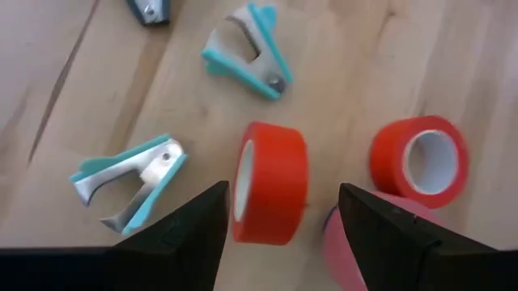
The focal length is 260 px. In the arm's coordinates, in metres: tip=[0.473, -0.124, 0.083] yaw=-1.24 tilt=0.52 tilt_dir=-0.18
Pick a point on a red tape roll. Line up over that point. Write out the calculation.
Red tape roll: at (271, 194)
Where the gripper would land: (281, 193)
Error right in the image ≈ -0.004 m
Error up in the image ≈ -0.001 m
Image right, in the arm's axes = (cos(yaw), sin(yaw)) = (cos(-1.24), sin(-1.24)) = (0.325, -0.946)
Image up, in the arm's axes = (-sin(yaw), cos(yaw)) = (0.946, 0.325)
Move = error right × image right + error up × image up = -0.004 × (0.325, -0.946) + (-0.001) × (0.946, 0.325) = (-0.002, 0.003) m
New position = tip + move = (0.473, -0.124) + (-0.002, 0.003) = (0.471, -0.121) m
Length of the move = √((-0.002)² + 0.003²) = 0.004 m
Already lined up (within 0.02 m)? 0.004 < 0.02, so yes
